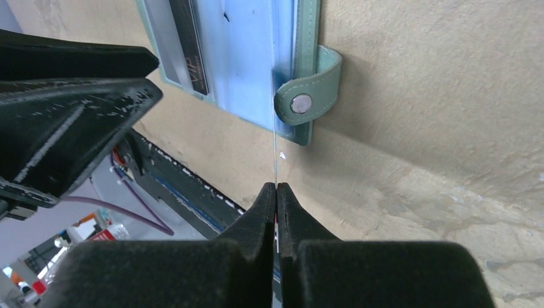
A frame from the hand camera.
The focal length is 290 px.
depth from camera for the surface at <261, 179>
(1) 4.4 inches (2) 2.0 inches (3) 9.7 inches
-> 3
Depth reading at the surface at <478, 94>?
(1) 6.9 inches (2) 4.3 inches
-> 2
So how far away from us is the surface at <325, 186> in this picture?
(1) 72.3 inches (2) 34.3 inches (3) 7.7 inches (4) 16.2 inches
-> 3
How far away from the viewer does the surface at <445, 130> sit?
(1) 8.4 inches (2) 2.9 inches (3) 4.9 inches
-> 3
